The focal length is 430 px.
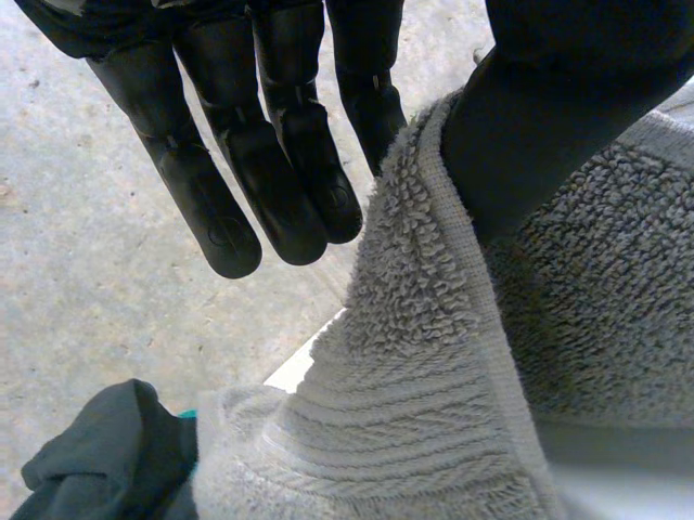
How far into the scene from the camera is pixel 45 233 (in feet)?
1.747

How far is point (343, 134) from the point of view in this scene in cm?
66.9

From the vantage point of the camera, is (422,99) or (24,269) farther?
(422,99)

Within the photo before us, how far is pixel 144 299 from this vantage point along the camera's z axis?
572 millimetres

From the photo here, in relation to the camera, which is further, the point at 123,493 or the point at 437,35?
the point at 437,35

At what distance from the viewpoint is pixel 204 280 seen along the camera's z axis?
0.599 m

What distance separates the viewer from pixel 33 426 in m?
0.529

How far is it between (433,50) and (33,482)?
0.763 meters

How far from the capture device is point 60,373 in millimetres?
539

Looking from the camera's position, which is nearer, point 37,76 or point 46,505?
point 46,505

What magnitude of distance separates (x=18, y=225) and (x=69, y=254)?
65mm

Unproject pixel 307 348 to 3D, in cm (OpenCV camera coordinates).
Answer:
(-6.0, 12.5, 62.7)

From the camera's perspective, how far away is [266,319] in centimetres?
62.8

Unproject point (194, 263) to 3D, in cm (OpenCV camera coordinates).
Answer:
(-21.4, 0.0, 59.4)

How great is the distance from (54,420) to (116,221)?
0.873 ft

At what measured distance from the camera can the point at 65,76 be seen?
1.772 ft

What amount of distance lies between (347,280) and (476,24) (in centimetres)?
51.7

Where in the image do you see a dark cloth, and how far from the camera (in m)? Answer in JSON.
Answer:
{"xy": [98, 455], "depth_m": 0.234}
